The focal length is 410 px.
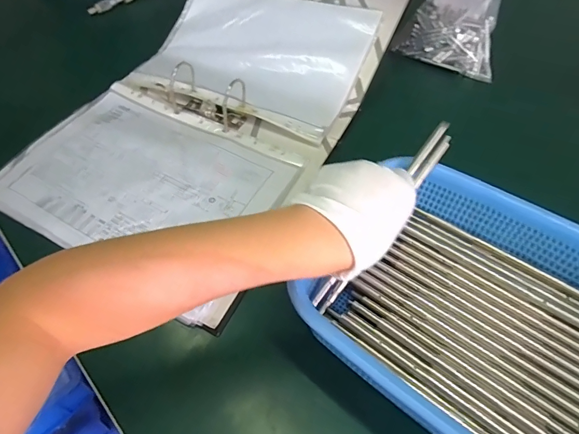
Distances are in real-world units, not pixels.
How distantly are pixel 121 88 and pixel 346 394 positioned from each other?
468mm

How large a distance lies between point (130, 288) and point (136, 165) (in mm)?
265

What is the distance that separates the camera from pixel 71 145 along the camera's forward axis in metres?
0.478

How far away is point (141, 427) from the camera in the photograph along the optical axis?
333 mm

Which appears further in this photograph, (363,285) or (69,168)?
(69,168)

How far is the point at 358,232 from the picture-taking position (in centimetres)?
29.8

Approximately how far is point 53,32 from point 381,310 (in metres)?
0.815

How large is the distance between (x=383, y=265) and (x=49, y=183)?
1.218 feet

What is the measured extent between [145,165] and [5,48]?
561mm

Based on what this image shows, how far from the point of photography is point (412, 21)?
0.626m

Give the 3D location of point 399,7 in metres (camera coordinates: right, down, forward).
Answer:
(0.151, -0.296, 0.581)

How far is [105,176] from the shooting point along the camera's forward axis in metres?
0.454

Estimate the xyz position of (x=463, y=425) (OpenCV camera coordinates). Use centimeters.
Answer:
(11.6, 14.1, 31.2)

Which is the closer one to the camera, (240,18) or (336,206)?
(336,206)

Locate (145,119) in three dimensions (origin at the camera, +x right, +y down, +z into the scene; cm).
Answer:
(-19.2, -13.0, 52.1)

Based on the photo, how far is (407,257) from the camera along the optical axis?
39.6 cm

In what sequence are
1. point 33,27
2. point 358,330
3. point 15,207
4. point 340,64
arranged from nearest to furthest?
point 358,330 < point 15,207 < point 340,64 < point 33,27

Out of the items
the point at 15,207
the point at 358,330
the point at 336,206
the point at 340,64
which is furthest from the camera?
the point at 340,64

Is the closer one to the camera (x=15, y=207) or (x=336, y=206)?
(x=336, y=206)

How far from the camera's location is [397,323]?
1.174ft

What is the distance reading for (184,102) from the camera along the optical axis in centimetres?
55.1

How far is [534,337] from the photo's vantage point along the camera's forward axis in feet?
1.180

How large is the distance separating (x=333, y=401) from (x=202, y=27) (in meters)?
0.546
